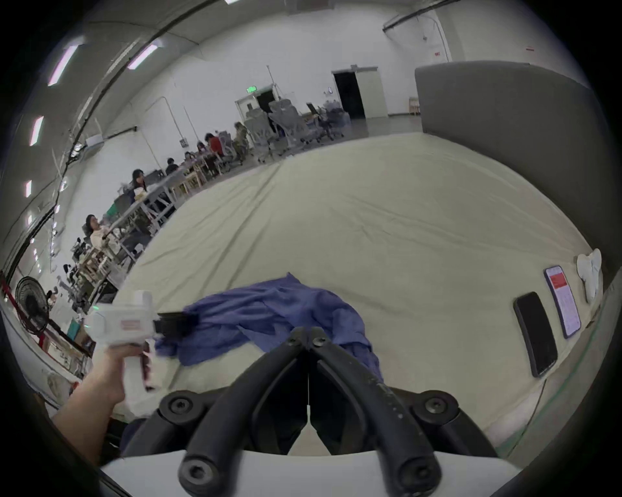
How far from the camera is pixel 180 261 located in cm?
55.8

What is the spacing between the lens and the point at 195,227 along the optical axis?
2.380ft

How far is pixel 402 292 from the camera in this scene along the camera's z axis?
28.1 cm

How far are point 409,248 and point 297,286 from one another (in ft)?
0.774

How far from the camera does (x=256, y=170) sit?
1129mm

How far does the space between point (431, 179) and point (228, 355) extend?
73.6 centimetres

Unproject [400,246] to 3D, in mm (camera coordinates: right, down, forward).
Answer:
(184, -5, 352)

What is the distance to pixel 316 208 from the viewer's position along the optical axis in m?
0.543

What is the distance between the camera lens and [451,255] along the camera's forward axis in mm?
294

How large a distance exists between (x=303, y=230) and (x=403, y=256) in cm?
25.5

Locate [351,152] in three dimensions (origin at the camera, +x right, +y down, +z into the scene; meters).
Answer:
(0.220, -0.519, 0.891)

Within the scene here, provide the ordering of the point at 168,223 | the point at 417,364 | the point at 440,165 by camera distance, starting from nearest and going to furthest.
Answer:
the point at 417,364 < the point at 440,165 < the point at 168,223

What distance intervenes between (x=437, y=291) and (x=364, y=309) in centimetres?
13.2

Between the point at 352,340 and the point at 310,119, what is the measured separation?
3.045 meters

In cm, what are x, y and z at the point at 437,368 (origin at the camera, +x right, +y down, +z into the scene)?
(17.2, 16.3, 17.6)

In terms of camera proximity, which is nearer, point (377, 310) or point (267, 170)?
point (377, 310)

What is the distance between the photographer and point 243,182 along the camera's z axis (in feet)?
3.311

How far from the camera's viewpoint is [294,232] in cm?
48.1

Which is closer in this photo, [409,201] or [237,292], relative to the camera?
[237,292]

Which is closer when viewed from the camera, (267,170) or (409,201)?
(409,201)

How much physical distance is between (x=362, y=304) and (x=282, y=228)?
31.9 cm

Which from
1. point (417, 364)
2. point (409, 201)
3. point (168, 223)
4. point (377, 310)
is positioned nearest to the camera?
point (417, 364)

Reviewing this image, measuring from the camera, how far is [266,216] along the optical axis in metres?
0.591
